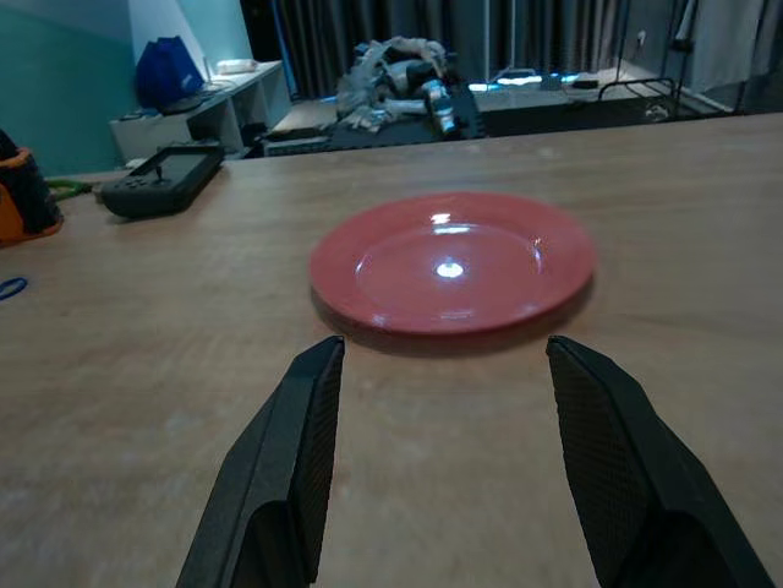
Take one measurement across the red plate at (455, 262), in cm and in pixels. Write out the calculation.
Actual size ≈ 20.5 cm
Opposite edges: (311, 275), (594, 251)
Size in the image = √((594 - 311)² + (275 - 251)²) = 284 px
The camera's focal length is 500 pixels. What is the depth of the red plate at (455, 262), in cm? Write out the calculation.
Distance = focal length · actual size / size in the image = 500 · 20.5 / 284 = 36.1 cm
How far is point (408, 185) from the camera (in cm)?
55.5
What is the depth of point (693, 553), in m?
0.064
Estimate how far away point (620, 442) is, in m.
0.076
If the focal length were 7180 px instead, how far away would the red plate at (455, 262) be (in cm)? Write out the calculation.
Distance = focal length · actual size / size in the image = 7180 · 20.5 / 284 = 518.3 cm
